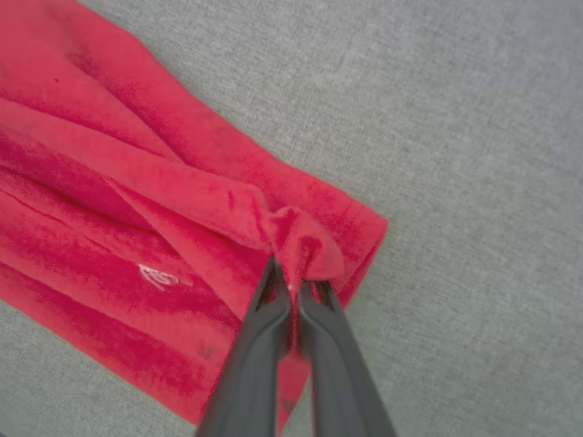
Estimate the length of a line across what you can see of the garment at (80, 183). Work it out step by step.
Physical size ≈ 14.4 cm
Edges: (5, 302), (158, 62)
Size in pixels = √((158 − 5)² + (302 − 62)²) = 285 px
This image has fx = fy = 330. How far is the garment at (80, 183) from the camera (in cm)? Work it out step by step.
Depth = focal length × physical size ÷ size in pixels = 330 × 14.4 ÷ 285 = 16.7 cm
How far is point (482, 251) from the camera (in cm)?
15.6
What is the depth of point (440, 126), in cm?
15.8
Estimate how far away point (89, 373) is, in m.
0.167
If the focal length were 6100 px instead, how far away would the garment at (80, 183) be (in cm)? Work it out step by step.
Depth = focal length × physical size ÷ size in pixels = 6100 × 14.4 ÷ 285 = 308.2 cm
